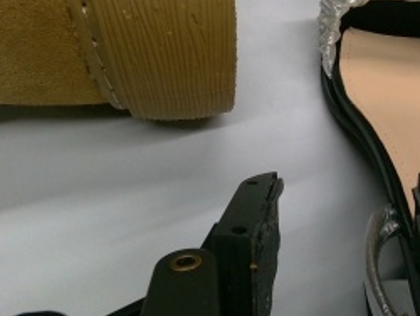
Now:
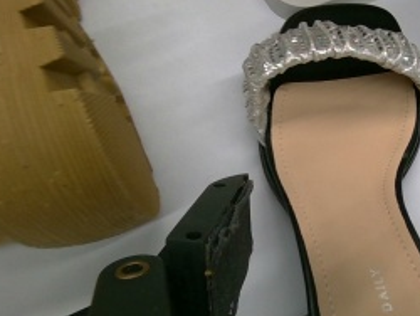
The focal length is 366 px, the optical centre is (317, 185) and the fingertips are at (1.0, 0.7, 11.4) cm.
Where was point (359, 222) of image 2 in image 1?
out of view
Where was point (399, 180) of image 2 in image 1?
out of view
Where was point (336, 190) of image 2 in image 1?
[405, 118]
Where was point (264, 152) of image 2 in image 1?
[330, 82]
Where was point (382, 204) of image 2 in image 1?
out of view
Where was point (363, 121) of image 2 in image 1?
out of view
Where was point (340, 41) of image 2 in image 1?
out of view
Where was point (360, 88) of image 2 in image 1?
[418, 46]
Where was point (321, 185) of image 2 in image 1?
[390, 112]
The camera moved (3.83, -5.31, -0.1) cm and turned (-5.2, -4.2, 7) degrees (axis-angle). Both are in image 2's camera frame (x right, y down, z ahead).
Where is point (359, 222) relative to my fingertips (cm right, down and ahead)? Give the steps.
In image 1: out of view, so can't triangulate
Depth by eye ≈ 14.9 cm
Right of the camera = (x − centre x) × depth / focal length = (359 − 317) × 14.9 / 366 = 1.7 cm
Down from the camera = (y − centre y) × depth / focal length = (222 − 185) × 14.9 / 366 = 1.5 cm
From the fingertips = (right, down, depth) − fingertips = (1.7, 1.5, 14.9) − (1.0, 0.7, 11.4) = (0.7, 0.8, 3.5) cm
Between the fingers? no
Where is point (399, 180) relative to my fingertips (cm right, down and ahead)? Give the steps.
In image 1: out of view, so can't triangulate
Depth by eye ≈ 16.9 cm
Right of the camera = (x − centre x) × depth / focal length = (399 − 317) × 16.9 / 366 = 3.8 cm
Down from the camera = (y − centre y) × depth / focal length = (180 − 185) × 16.9 / 366 = -0.2 cm
From the fingertips = (right, down, depth) − fingertips = (3.8, -0.2, 16.9) − (1.0, 0.7, 11.4) = (2.8, -0.9, 5.5) cm
Between the fingers? no
